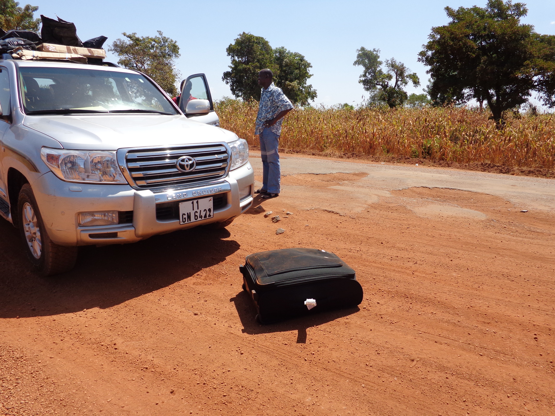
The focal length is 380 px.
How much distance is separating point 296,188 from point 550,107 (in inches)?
765

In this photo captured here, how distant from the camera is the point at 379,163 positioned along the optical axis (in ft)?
33.4

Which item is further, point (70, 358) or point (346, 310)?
point (346, 310)

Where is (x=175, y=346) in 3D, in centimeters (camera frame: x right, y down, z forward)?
(-64, 87, 238)

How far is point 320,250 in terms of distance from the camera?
324cm

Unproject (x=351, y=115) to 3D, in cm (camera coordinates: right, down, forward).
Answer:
(261, -329, 1350)

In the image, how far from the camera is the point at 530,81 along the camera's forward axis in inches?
730

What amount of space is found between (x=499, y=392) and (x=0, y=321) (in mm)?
3186

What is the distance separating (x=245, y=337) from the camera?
2.49m

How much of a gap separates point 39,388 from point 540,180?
27.3 ft

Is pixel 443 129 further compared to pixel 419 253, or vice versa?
pixel 443 129

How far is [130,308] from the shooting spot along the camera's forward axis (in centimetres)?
283

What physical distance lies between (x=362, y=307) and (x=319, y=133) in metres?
9.98

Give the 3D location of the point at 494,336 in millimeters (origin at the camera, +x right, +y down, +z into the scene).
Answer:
(1437, 851, 2516)

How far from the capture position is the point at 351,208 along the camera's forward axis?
5.29 metres

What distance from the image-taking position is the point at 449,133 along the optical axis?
1034 cm

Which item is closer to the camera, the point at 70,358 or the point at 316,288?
the point at 70,358

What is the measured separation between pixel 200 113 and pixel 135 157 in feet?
6.01

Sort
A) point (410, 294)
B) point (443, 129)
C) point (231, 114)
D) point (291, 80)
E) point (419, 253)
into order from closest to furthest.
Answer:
point (410, 294) < point (419, 253) < point (443, 129) < point (231, 114) < point (291, 80)

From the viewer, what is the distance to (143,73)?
4805 millimetres

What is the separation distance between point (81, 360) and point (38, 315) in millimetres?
742

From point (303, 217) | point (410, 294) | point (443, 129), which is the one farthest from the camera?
point (443, 129)

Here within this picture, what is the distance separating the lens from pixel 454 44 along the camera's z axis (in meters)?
19.7
